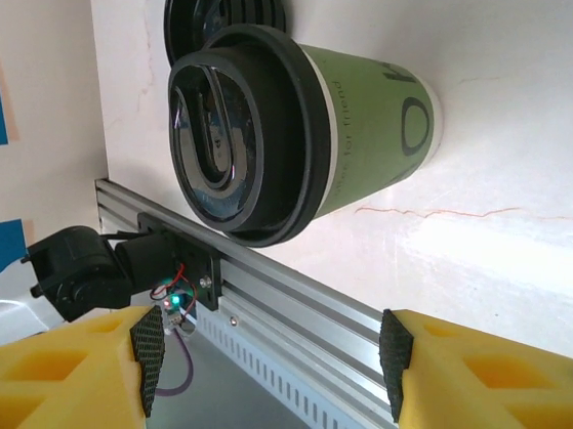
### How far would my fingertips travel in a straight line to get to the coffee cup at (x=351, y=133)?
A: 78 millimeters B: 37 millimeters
A

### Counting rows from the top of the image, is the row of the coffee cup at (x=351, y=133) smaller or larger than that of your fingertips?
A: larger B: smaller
B

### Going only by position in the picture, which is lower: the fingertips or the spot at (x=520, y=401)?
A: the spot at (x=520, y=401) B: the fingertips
A

